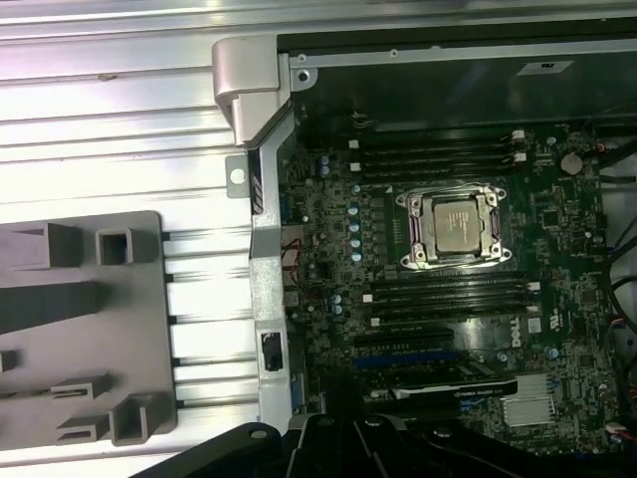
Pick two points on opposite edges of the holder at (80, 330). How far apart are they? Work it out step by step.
Actual span ≈ 20.0 cm
Opposite edges: (81, 217), (89, 442)
Apparent span = √((89 − 81)² + (442 − 217)²) = 225 px
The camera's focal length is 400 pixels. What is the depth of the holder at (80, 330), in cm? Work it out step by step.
Distance = focal length × actual span ÷ apparent span = 400 × 20.0 ÷ 225 = 35.6 cm
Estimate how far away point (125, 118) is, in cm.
37.8
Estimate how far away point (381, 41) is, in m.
0.211
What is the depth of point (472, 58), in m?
0.215
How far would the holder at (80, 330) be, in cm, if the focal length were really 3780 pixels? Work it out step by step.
Distance = focal length × actual span ÷ apparent span = 3780 × 20.0 ÷ 225 = 336.0 cm
